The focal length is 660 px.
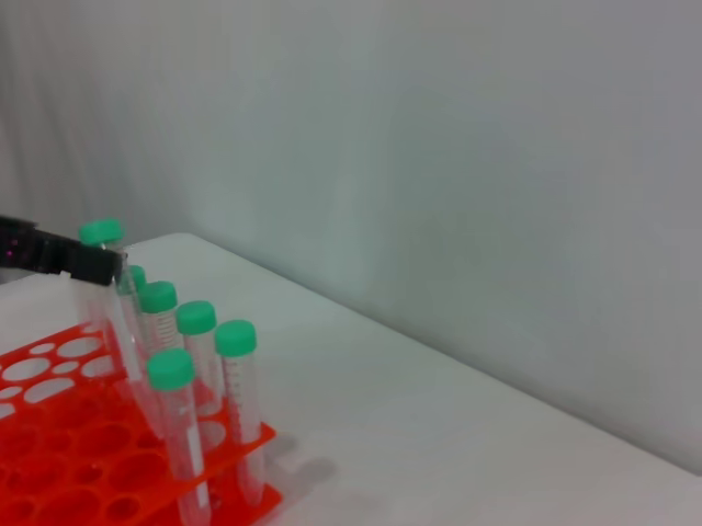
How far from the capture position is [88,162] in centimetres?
95.9

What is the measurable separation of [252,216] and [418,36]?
30.3cm

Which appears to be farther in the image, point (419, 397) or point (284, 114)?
point (284, 114)

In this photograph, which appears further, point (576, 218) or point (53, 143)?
point (53, 143)

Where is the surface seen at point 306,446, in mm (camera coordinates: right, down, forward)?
(-35, 123, 450)

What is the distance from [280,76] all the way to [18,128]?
2.431 feet

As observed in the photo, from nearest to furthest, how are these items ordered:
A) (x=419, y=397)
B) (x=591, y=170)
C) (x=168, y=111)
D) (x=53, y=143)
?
(x=591, y=170), (x=419, y=397), (x=168, y=111), (x=53, y=143)

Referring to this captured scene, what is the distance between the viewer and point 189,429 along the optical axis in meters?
0.330

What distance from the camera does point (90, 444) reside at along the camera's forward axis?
1.284 feet

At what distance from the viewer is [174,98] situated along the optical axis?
72.9 centimetres

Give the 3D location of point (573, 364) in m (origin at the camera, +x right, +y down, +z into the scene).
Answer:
(0.150, 0.070, 0.467)

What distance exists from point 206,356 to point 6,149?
3.375ft

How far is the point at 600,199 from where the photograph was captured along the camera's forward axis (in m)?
0.408

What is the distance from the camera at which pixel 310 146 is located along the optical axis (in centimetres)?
58.9

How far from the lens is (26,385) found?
43.7 centimetres

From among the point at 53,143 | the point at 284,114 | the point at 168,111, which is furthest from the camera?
the point at 53,143

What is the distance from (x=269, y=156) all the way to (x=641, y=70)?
366 mm

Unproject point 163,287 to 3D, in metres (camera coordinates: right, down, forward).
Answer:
(-0.119, 0.014, 0.407)

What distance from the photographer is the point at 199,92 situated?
0.690 meters

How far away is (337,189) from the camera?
22.97 inches

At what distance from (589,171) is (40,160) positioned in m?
0.970

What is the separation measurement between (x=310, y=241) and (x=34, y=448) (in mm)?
318
